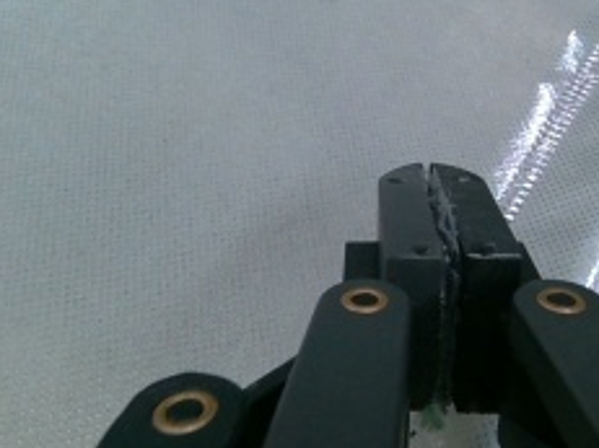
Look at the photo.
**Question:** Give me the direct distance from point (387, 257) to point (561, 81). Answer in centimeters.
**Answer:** Around 8.7 cm.

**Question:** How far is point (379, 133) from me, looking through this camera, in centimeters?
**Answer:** I'd say 13.6 cm.

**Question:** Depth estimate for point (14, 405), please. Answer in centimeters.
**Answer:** About 10.6 cm.

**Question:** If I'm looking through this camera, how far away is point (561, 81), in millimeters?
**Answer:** Around 134 mm.

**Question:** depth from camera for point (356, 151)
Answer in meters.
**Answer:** Depth: 0.133 m.

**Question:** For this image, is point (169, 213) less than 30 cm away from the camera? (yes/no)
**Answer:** yes

